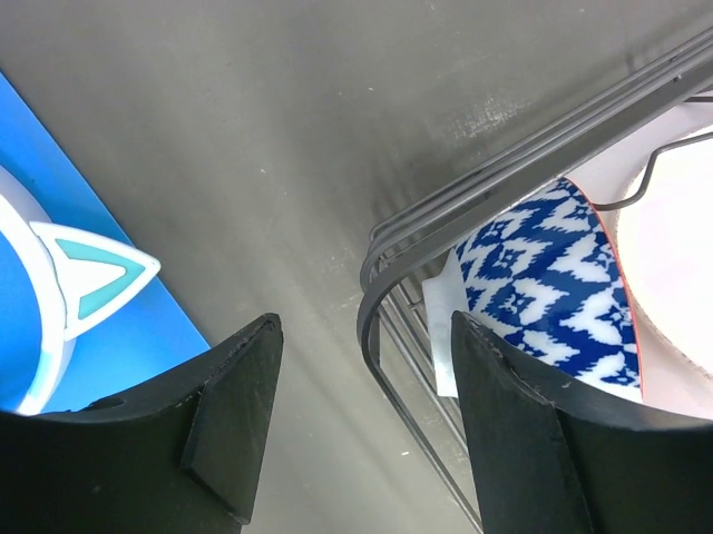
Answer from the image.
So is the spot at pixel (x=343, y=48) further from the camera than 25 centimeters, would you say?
nope

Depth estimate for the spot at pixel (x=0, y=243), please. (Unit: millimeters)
In camera coordinates, the spot at pixel (x=0, y=243) has a depth of 194 millimeters.

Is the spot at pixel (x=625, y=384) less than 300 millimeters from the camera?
yep

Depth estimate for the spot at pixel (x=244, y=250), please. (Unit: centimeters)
Along the camera's viewing axis, the spot at pixel (x=244, y=250) is 22.3 centimeters out.

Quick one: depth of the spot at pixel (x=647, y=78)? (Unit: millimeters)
Seen from the camera, the spot at pixel (x=647, y=78) lies at a depth of 217 millimeters.

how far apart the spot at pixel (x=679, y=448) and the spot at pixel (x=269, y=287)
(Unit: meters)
A straight line from the spot at pixel (x=679, y=448) to the spot at pixel (x=269, y=287) would be 0.205 meters long.

